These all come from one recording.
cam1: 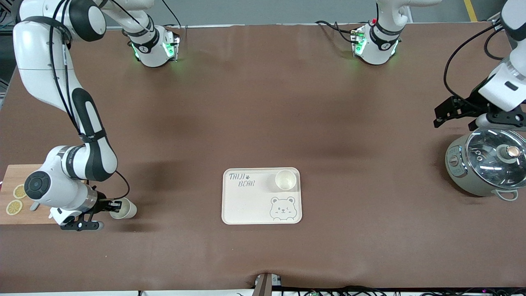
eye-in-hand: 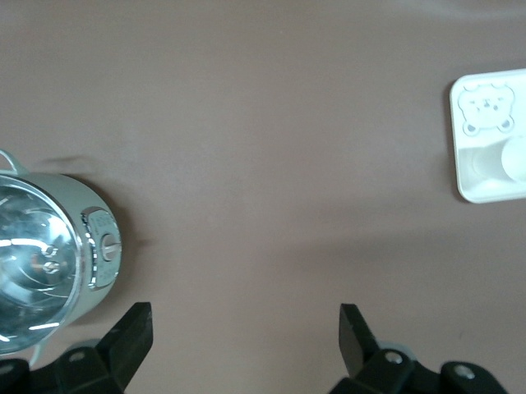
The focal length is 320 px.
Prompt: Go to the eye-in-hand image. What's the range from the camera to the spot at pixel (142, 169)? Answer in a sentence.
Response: The camera sees the spot at pixel (142, 169) at a depth of 0.548 m.

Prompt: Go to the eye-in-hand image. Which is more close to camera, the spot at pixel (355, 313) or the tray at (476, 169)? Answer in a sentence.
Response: Depth-wise, of the spot at pixel (355, 313) and the tray at (476, 169), the nearer is the spot at pixel (355, 313).

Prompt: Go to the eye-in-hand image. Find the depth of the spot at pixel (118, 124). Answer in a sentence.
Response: The estimated depth of the spot at pixel (118, 124) from the camera is 0.544 m.

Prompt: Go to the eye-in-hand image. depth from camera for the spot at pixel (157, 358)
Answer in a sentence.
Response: The camera depth at the spot at pixel (157, 358) is 0.562 m.

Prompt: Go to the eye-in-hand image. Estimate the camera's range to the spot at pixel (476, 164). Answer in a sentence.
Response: The estimated depth of the spot at pixel (476, 164) from the camera is 0.548 m.

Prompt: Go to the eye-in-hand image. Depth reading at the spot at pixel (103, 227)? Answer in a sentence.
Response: The distance from the camera to the spot at pixel (103, 227) is 0.466 m.

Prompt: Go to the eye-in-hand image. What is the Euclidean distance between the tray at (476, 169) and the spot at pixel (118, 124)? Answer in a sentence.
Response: The straight-line distance between the tray at (476, 169) and the spot at pixel (118, 124) is 0.626 m.

